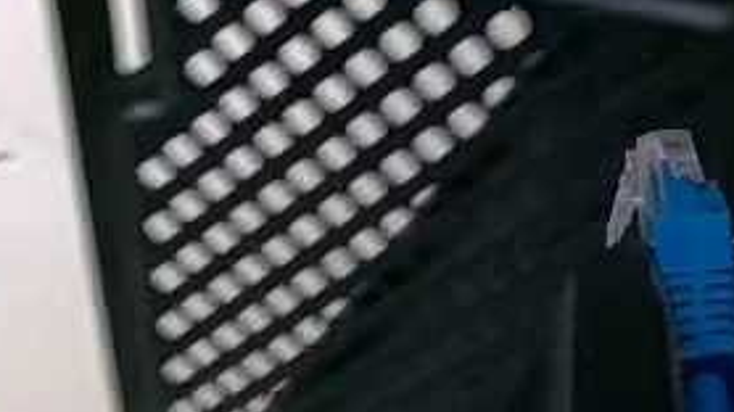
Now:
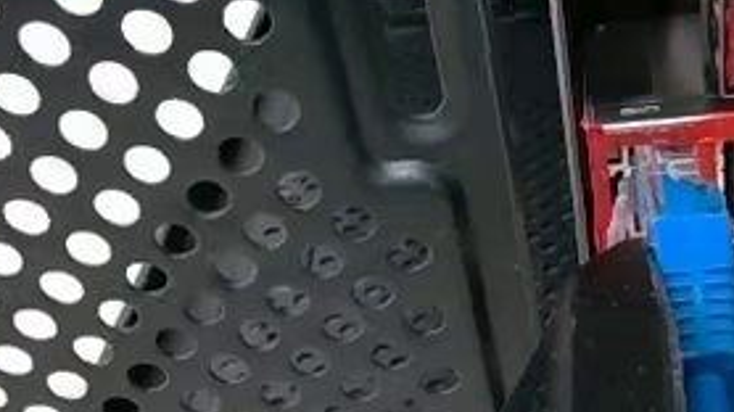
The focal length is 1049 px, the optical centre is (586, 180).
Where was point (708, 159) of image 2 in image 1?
out of view
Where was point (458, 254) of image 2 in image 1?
out of view
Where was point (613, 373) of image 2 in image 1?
on the gripper
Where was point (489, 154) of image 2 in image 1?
out of view
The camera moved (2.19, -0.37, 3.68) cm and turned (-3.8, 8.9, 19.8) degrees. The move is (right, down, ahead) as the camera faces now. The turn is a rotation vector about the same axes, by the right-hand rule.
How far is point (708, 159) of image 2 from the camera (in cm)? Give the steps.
Match in image 1: out of view, so can't triangulate
Depth by eye ≈ 12.7 cm
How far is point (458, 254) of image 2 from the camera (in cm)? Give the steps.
Match in image 1: out of view, so can't triangulate
Depth by eye ≈ 13.0 cm
